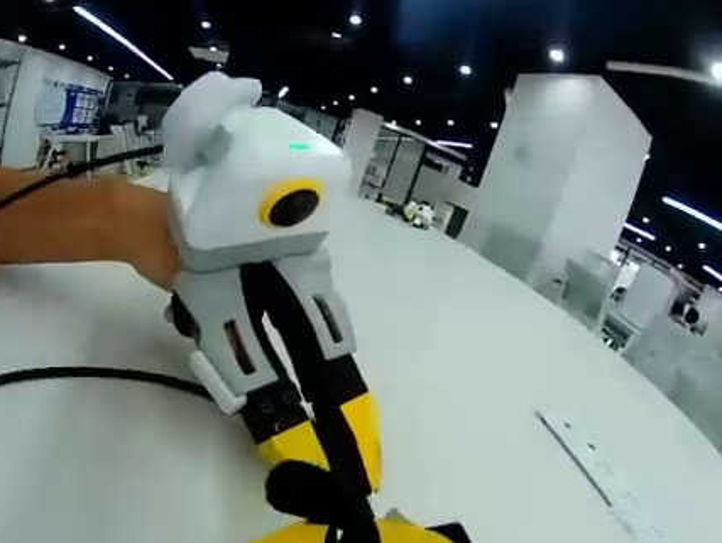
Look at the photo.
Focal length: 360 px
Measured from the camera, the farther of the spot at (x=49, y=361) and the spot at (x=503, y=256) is the spot at (x=503, y=256).
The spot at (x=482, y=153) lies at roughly 3.70 m from the camera.
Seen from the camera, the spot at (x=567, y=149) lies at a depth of 2.33 m.
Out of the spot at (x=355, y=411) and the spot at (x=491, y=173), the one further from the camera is the spot at (x=491, y=173).
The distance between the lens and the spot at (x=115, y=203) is 0.18 m.
